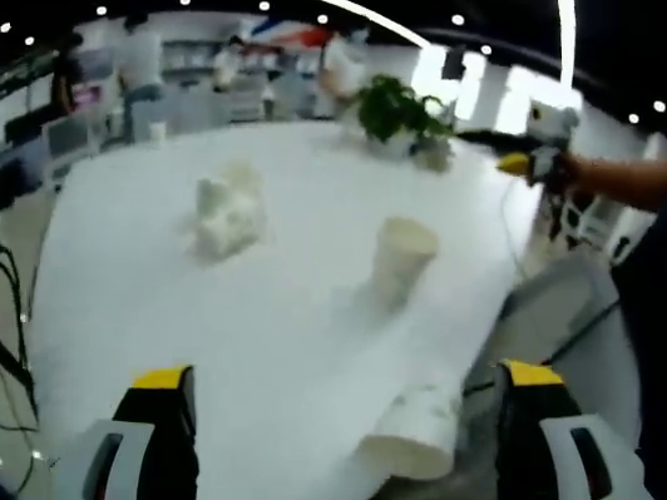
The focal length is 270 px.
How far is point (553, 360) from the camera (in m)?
0.197
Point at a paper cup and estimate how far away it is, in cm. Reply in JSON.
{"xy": [390, 285], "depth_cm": 30.8}
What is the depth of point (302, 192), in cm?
56.1
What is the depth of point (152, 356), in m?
0.208
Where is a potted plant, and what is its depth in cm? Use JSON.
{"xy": [395, 120], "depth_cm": 81.7}
